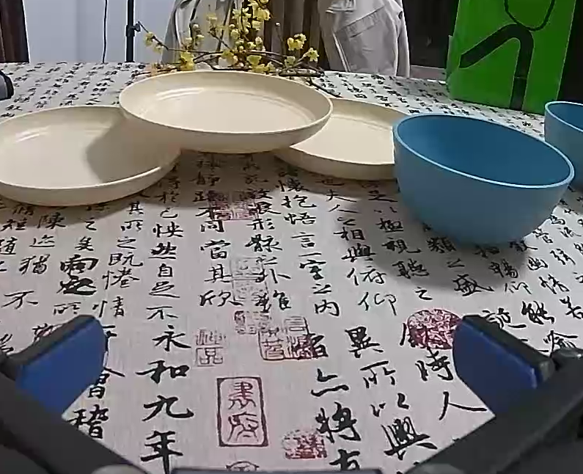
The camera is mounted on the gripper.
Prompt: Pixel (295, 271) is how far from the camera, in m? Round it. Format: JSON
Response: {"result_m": 0.38}

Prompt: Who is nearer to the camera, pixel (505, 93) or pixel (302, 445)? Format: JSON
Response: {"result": "pixel (302, 445)"}

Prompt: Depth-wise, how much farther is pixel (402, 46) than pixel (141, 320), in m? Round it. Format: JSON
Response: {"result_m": 1.17}

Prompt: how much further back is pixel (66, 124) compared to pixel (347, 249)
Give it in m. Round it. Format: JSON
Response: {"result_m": 0.12}

